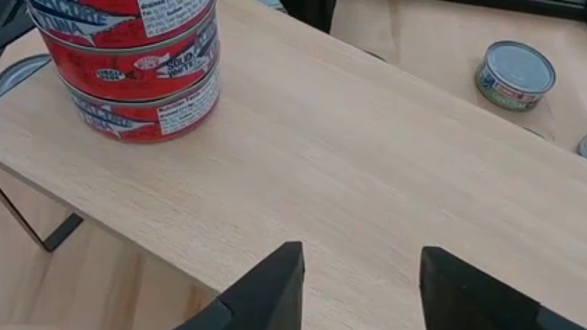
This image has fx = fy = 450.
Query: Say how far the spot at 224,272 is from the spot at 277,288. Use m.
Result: 0.143 m or so.
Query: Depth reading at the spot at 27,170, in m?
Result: Looks like 0.236 m.
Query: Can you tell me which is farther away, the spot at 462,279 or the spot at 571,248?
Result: The spot at 571,248, it's more distant.
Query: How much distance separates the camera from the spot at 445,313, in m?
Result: About 0.085 m from the camera.
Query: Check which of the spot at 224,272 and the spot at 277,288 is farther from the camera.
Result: Looks like the spot at 224,272.
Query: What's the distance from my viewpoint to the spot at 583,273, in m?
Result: Approximately 0.230 m.
